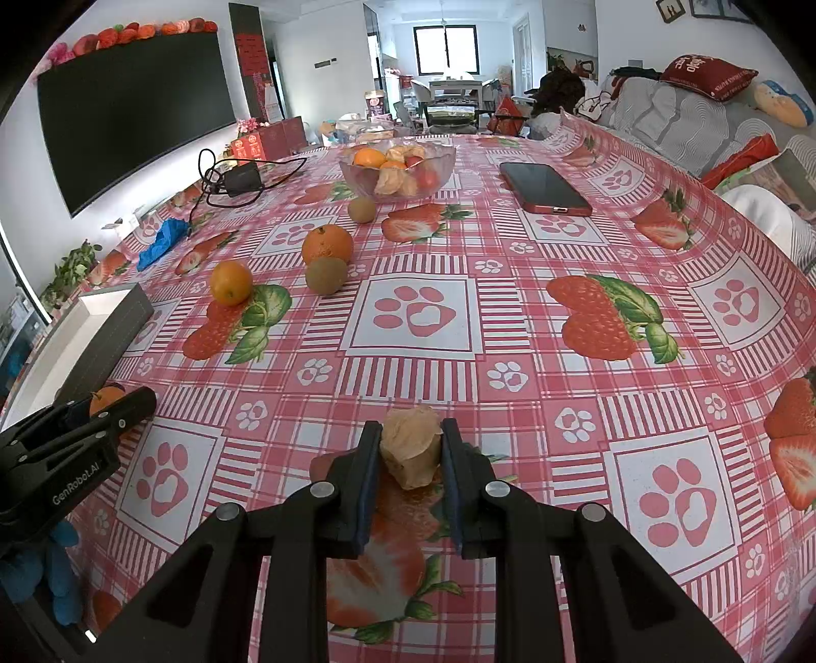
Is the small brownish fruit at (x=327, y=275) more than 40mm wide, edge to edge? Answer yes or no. No
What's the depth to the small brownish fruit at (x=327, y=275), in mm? Roughly 189mm
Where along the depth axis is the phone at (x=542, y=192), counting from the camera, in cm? Roughly 28.4cm
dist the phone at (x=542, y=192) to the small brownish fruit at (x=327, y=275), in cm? Roughly 24.5cm
